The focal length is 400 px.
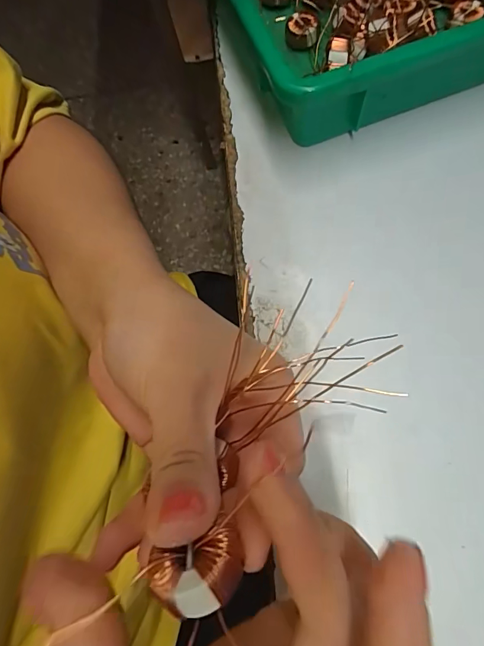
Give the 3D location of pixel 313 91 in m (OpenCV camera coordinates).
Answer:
(0.039, -0.125, 0.196)

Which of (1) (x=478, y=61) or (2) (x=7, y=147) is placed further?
(2) (x=7, y=147)

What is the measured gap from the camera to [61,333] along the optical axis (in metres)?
0.23

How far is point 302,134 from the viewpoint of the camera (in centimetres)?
24.2

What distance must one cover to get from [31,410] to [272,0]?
318 millimetres

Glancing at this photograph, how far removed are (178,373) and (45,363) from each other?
11.4cm

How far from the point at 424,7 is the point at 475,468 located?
29.8 centimetres

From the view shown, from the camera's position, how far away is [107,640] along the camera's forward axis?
0.11 m

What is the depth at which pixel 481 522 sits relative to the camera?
0.19m

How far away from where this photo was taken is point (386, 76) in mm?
195

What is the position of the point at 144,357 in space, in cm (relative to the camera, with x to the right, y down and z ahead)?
(-3.4, 1.0, 15.0)

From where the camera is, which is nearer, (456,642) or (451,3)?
(456,642)

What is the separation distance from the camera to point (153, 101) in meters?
1.24

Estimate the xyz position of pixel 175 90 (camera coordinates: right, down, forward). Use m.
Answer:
(-0.195, -0.723, 1.166)

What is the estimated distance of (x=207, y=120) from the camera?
112.8 centimetres

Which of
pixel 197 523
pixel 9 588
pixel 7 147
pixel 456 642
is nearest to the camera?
pixel 197 523

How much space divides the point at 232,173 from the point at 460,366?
182 millimetres

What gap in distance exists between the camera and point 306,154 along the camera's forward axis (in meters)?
0.26

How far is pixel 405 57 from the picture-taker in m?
0.19

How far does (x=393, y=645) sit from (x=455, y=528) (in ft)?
0.40

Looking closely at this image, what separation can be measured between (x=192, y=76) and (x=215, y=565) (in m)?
1.27

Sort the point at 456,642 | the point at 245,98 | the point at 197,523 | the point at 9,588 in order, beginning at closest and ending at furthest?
the point at 197,523, the point at 456,642, the point at 9,588, the point at 245,98
